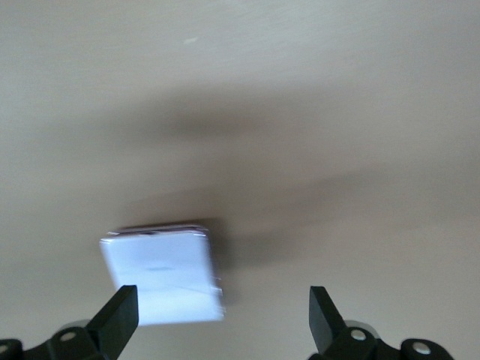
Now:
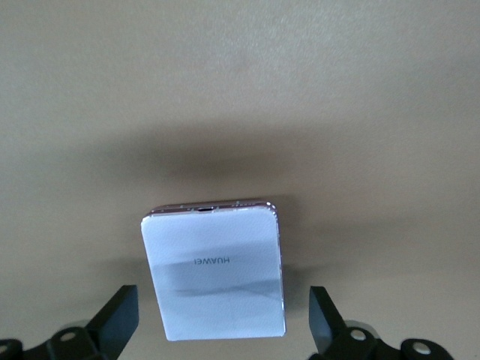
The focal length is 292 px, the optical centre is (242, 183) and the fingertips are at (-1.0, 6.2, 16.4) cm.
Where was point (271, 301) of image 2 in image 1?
[204, 295]
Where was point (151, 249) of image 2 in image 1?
[112, 261]
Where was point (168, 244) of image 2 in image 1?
[125, 258]
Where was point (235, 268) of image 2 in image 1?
[174, 273]
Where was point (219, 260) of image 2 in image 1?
[163, 268]
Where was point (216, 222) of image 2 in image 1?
[158, 242]
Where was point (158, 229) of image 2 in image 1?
[116, 248]
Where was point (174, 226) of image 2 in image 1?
[128, 246]
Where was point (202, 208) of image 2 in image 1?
[149, 231]
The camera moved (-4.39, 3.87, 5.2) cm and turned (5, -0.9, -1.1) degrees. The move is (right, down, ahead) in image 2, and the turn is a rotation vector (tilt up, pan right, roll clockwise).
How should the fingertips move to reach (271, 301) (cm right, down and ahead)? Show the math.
Match in image 1: (204, 295)
Lens distortion: small
With the camera's turn undone = (204, 295) rotated by (-5, 0.9, 1.1) degrees = (205, 324)
Parallax in x = 205 - 271 = -66 px
Pixels from centre = 205 - 242 = -37 px
Depth = (focal length * move right - pixels from centre * move ahead) / parallax = (292 * (-4.39) - (-37) * 5.2) / (-66) = (-1281.88 - (-192.4)) / (-66) = -1089.48 / (-66) = 16.5 cm
Right of the camera = (x - centre x) * depth / focal length = (271 - 242) * 16.5 / 292 = 1.6 cm
Down from the camera = (y - centre y) * depth / focal length = (301 - 183) * 16.5 / 292 = 6.7 cm
From the fingertips = (right, down, depth) - fingertips = (1.6, 6.7, 16.5) - (-1.0, 6.2, 16.4) = (2.6, 0.5, 0.1) cm
Between the fingers? maybe
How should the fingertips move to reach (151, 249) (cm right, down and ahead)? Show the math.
Match in image 1: (112, 261)
Lens distortion: small
With the camera's turn undone = (112, 261) rotated by (-5, 0.9, 1.1) degrees = (112, 286)
Parallax in x = 112 - 151 = -39 px
Pixels from centre = 112 - 242 = -130 px
Depth = (focal length * move right - pixels from centre * move ahead) / parallax = (292 * (-4.39) - (-130) * 5.2) / (-39) = (-1281.88 - (-676)) / (-39) = -605.88 / (-39) = 15.5 cm
Right of the camera = (x - centre x) * depth / focal length = (151 - 242) * 15.5 / 292 = -4.8 cm
Down from the camera = (y - centre y) * depth / focal length = (249 - 183) * 15.5 / 292 = 3.5 cm
From the fingertips = (right, down, depth) - fingertips = (-4.8, 3.5, 15.5) - (-1.0, 6.2, 16.4) = (-3.8, -2.7, -0.9) cm
Between the fingers? no
